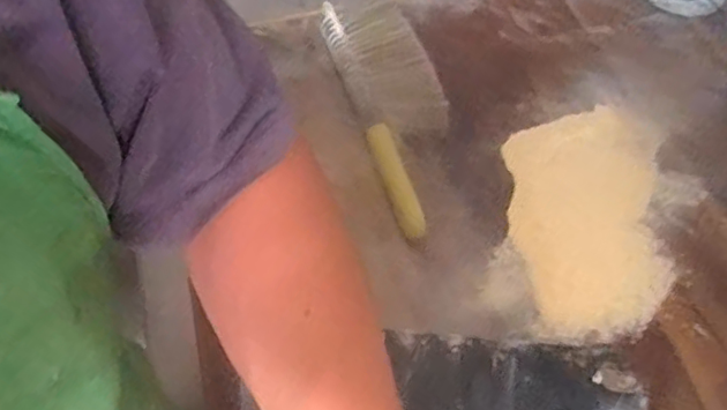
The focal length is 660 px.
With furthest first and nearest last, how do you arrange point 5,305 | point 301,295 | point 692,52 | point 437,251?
point 692,52 → point 437,251 → point 301,295 → point 5,305

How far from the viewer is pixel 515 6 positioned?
0.757 metres

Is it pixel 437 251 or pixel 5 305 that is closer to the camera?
pixel 5 305

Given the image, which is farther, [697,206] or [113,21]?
[697,206]

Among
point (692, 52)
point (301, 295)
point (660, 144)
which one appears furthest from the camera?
point (692, 52)

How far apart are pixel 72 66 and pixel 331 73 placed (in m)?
0.459

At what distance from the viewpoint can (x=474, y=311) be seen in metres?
0.521

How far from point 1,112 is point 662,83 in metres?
0.637

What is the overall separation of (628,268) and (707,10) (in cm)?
36.1

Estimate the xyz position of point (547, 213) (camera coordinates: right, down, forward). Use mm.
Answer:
(163, 7, 572)

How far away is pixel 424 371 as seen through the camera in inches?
14.62

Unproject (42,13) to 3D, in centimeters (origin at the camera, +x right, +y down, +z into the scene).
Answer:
(-10.7, -6.4, 22.8)

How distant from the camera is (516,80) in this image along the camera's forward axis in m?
0.690

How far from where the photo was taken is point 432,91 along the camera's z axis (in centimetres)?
64.7

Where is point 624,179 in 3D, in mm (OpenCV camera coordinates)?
(239, -23, 590)

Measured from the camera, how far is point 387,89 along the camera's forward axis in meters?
0.660

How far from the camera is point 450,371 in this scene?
0.371 metres

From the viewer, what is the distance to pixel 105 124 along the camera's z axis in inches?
10.49

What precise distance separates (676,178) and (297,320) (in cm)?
44.6

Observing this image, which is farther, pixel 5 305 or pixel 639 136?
pixel 639 136

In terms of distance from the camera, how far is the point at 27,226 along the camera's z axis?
0.216m

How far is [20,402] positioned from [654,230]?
49.6cm

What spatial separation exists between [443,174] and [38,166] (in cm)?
42.1
